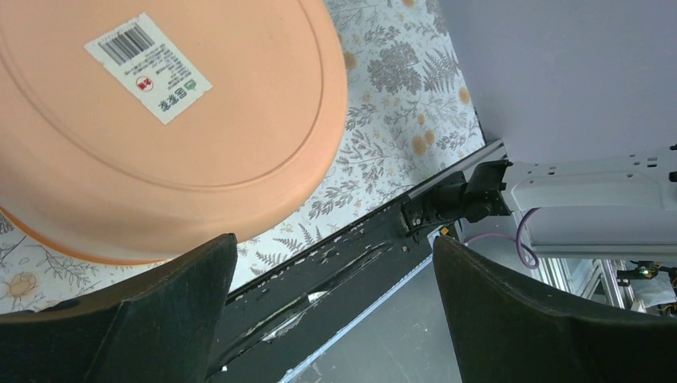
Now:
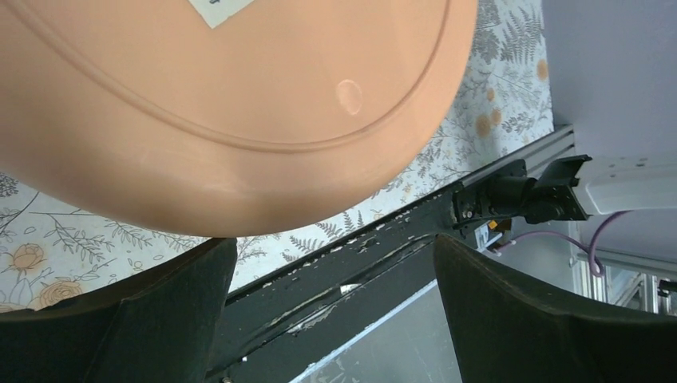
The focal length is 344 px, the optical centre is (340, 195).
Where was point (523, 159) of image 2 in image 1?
[461, 171]
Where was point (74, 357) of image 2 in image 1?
on the gripper
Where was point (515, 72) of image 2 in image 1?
[440, 99]
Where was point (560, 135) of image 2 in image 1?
[491, 148]
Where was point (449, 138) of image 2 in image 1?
[389, 158]
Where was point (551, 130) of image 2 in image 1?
[482, 144]
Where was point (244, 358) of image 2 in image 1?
[224, 368]
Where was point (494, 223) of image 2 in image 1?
[446, 229]
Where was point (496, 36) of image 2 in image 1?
[417, 72]
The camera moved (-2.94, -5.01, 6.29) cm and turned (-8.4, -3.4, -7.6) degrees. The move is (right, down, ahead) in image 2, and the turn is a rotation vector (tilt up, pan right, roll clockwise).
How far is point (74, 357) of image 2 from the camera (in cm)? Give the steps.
Match in image 1: it moves with the camera, so can't triangulate
Depth by eye ~ 5.9 cm
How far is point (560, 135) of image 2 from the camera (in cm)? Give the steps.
Match in image 1: (491, 148)
Lens distortion: small
Without the rotation = (491, 148) rotated by (8.4, 3.4, 7.6) degrees = (529, 116)
Parallax in x = 529 - 560 = -31 px
Pixels from centre = 529 - 340 = 189 px
Depth = (focal length * move right - pixels from centre * move ahead) / parallax = (344 * (-2.94) - 189 * 6.29) / (-31) = (-1011.36 - 1188.81) / (-31) = -2200.17 / (-31) = 71.0 cm
